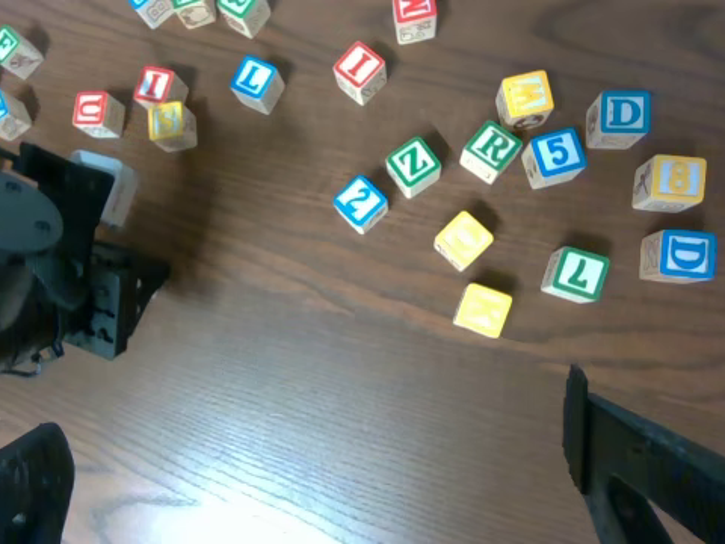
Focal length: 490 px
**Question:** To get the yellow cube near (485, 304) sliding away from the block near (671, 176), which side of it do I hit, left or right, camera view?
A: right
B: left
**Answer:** A

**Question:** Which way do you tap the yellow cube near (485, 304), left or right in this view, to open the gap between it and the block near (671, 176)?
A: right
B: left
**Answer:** B

